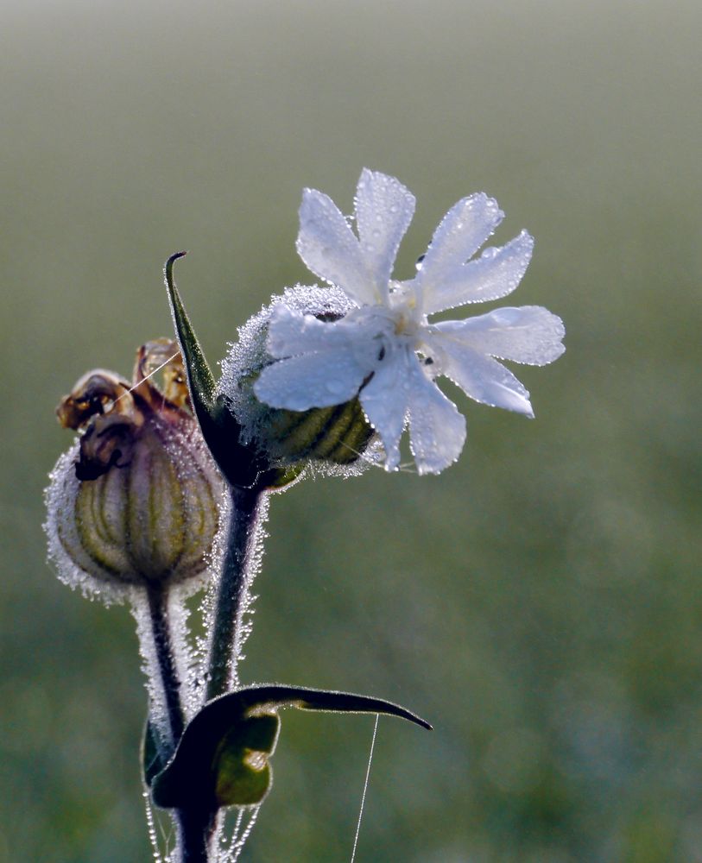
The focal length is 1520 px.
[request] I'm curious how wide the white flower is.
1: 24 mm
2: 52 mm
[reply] 1
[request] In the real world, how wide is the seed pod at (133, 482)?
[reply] 17 mm.
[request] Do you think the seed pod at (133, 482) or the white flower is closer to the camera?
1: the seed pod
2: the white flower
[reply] 2
